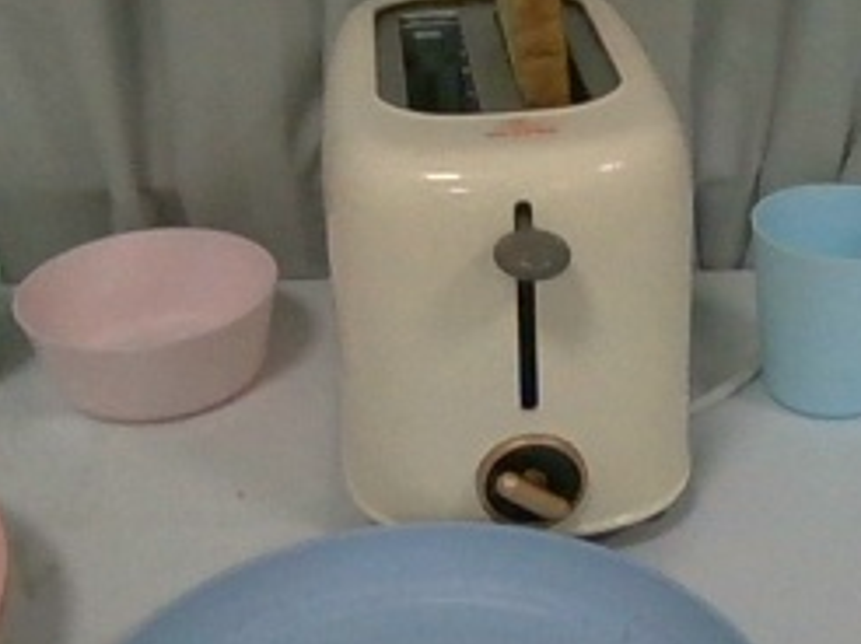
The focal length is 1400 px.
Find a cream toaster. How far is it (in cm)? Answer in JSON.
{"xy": [512, 246], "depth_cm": 44.7}
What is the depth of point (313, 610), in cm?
48.3
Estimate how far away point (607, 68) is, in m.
0.53
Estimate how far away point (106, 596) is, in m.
0.51
